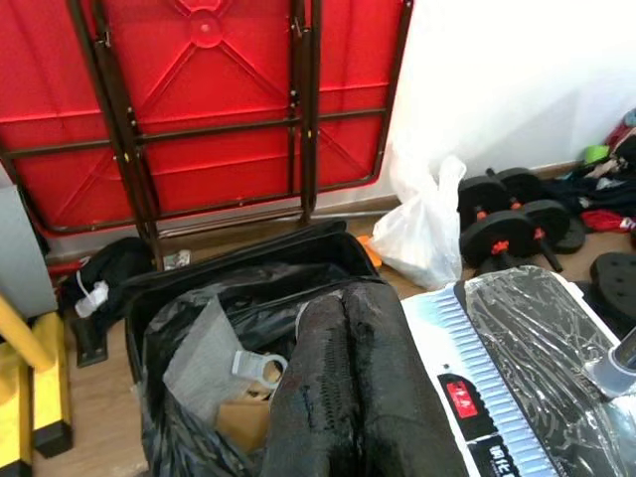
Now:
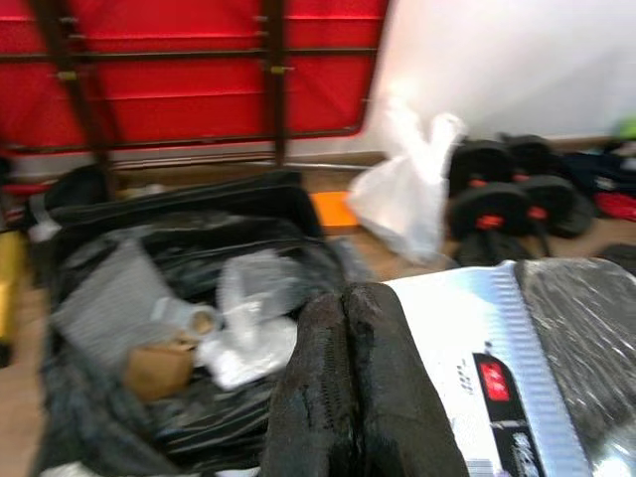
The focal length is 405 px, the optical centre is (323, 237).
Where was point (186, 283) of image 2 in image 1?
[256, 335]
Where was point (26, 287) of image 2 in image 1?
[73, 366]
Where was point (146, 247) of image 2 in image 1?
[221, 304]
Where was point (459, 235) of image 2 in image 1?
[476, 262]
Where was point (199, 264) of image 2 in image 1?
[265, 315]
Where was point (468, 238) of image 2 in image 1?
[484, 264]
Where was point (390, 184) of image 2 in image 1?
[409, 224]
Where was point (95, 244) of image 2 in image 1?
[173, 307]
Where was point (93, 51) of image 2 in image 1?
[145, 133]
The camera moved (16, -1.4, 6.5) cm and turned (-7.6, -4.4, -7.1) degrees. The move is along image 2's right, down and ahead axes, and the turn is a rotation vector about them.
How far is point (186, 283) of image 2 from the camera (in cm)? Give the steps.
Match in image 1: (256, 335)
Lens distortion: small
With the camera's turn undone = (256, 335) rotated by (7.6, 4.4, 7.1) degrees = (281, 272)
Parallax in x = 281 - 186 = 95 px
Pixels from centre = 281 - 323 = -42 px
Depth = (focal length · move right - pixels from centre · move ahead) / parallax = (405 · 16 - (-42) · 6.5) / 95 = (6480 - (-273)) / 95 = 6753 / 95 = 71.1 cm
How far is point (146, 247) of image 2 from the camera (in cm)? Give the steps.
Match in image 1: (221, 304)
Lens distortion: small
With the camera's turn undone = (221, 304) rotated by (7.6, 4.4, 7.1) degrees = (250, 238)
Parallax in x = 250 - 146 = 104 px
Pixels from centre = 250 - 323 = -73 px
Depth = (focal length · move right - pixels from centre · move ahead) / parallax = (405 · 16 - (-73) · 6.5) / 104 = (6480 - (-474.5)) / 104 = 6954.5 / 104 = 66.9 cm
